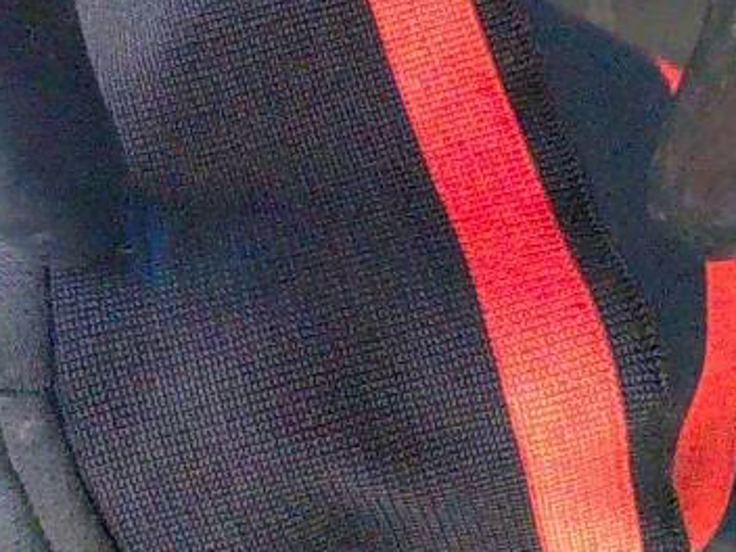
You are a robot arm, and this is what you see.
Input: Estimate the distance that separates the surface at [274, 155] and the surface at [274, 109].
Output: 6 mm
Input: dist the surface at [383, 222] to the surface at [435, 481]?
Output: 33 mm
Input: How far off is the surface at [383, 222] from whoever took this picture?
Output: 106 mm
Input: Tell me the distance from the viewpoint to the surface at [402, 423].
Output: 102 mm
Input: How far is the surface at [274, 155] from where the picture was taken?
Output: 106 mm
